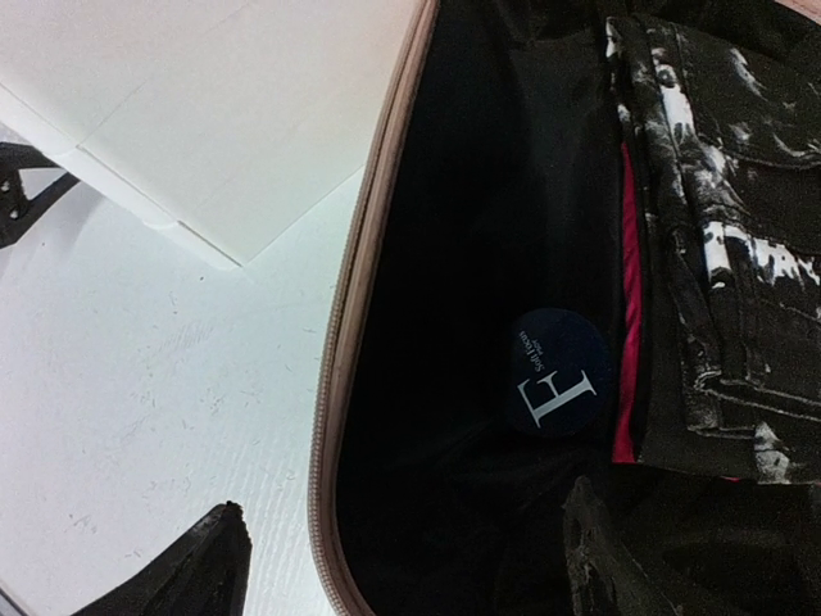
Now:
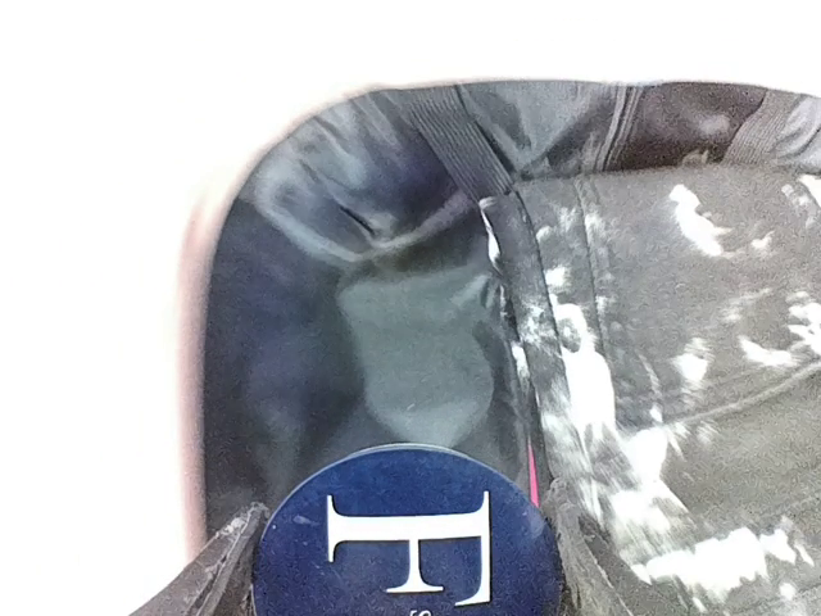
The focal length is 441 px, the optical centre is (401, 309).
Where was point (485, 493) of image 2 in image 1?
moved
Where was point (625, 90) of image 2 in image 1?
out of view
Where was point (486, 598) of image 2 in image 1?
moved
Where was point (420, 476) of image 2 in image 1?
moved
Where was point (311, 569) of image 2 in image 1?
on the gripper
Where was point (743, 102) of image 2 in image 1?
[788, 27]
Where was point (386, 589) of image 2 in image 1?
moved
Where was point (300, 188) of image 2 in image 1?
out of view
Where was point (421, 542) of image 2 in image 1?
moved
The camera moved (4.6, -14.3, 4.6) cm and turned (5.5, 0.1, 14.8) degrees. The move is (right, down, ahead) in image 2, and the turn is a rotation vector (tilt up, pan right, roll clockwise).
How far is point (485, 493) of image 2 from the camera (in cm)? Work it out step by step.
In image 1: it moved, so can't triangulate
Estimated depth ≈ 7.4 cm
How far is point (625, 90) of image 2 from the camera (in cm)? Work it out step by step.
In image 1: out of view, so can't triangulate
Estimated depth ≈ 16.5 cm
